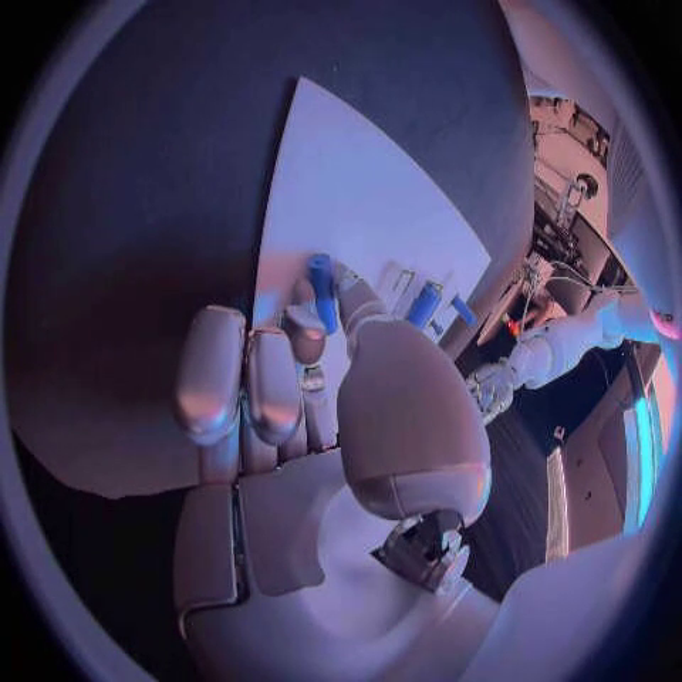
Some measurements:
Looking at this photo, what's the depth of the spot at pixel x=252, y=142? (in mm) 66 mm.
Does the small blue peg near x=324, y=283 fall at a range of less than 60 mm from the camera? No.
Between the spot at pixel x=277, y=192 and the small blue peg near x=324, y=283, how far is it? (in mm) 55 mm.
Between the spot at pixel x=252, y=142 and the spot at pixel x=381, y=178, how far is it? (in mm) 80 mm.
